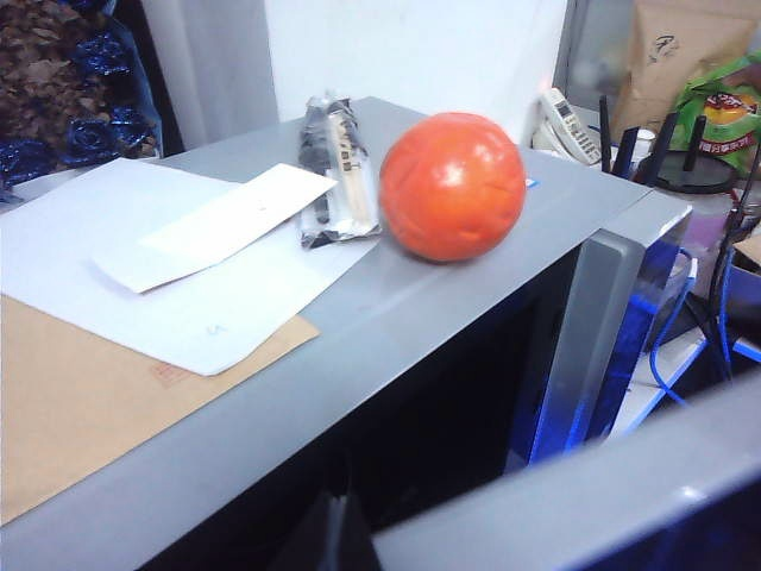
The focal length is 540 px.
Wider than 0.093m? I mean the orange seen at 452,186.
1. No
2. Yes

1

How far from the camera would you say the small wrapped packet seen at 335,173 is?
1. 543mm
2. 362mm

2

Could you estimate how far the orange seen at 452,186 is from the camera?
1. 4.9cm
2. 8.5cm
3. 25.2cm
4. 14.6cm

3

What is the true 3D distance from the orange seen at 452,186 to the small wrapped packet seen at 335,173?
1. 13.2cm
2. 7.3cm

1

